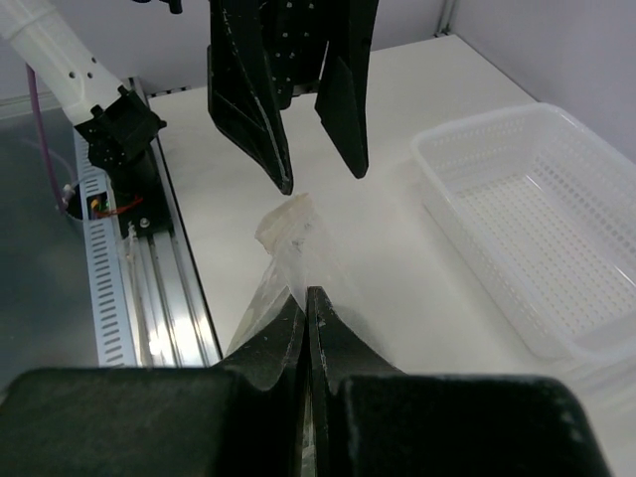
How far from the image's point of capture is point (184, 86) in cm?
81.8

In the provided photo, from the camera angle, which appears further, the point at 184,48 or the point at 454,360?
the point at 184,48

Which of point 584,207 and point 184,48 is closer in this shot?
point 584,207

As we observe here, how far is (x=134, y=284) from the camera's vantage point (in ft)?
1.64

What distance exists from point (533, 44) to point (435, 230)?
0.48 meters

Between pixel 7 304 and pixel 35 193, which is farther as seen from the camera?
pixel 35 193

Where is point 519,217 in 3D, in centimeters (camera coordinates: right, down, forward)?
(30.1, -3.7, 57.9)

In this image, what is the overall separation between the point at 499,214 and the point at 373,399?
61.4 centimetres

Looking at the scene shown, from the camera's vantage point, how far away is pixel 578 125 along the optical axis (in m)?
0.55

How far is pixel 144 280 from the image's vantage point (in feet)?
1.66

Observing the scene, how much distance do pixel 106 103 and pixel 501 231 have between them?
0.55 meters

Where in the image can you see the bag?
(286, 227)

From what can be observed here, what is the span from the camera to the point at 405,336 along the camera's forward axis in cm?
46.8

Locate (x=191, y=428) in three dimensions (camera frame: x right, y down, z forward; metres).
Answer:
(-0.010, 0.015, 0.031)

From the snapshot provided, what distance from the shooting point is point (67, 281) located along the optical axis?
50.1 centimetres

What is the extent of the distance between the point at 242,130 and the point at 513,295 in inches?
13.69

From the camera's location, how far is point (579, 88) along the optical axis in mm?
694

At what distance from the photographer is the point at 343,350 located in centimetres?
8.7
